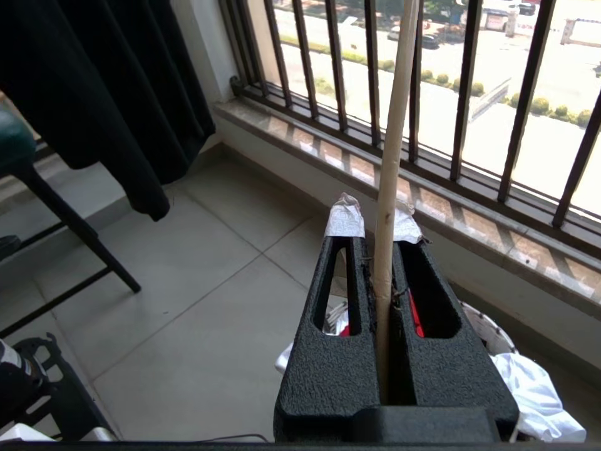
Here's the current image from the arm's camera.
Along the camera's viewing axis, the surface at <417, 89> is 926 mm out.
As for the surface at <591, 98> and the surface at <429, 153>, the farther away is the surface at <429, 153>.
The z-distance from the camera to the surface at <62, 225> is 1472 mm.
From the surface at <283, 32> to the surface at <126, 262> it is 920 mm.
